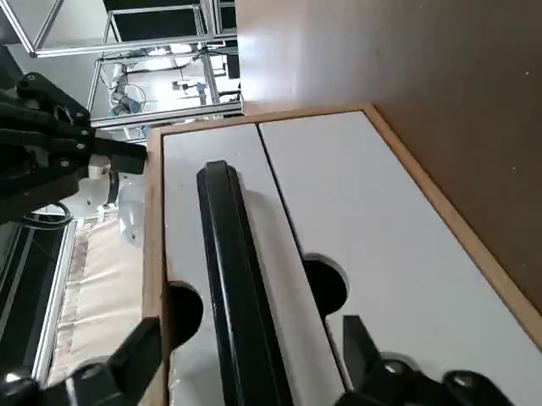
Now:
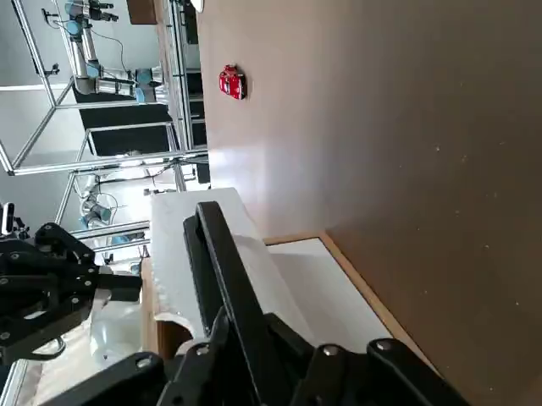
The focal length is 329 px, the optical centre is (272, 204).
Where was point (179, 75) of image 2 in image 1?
out of view
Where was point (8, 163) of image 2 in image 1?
[29, 44]
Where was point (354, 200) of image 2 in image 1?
[419, 54]
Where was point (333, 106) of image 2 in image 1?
out of view
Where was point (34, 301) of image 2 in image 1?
[19, 161]
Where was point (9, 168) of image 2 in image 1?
[31, 50]
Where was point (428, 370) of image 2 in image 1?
on the gripper
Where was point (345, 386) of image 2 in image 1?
on the gripper
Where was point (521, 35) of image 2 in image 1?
out of view
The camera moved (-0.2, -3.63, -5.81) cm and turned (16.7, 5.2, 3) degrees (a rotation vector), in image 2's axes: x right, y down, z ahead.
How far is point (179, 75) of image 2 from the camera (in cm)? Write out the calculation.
Same point in image 1: out of view, so can't triangulate
Depth ≈ 184.1 cm
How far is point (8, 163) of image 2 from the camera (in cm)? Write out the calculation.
Same point in image 1: (29, 44)
Lens distortion: small
With the camera's turn undone = (29, 44) rotated by (-16.7, -5.2, -3) degrees = (-1, 156)
Parallax in x = -1 − 8 = -9 px, too small to triangulate
Depth ≈ 180.4 cm
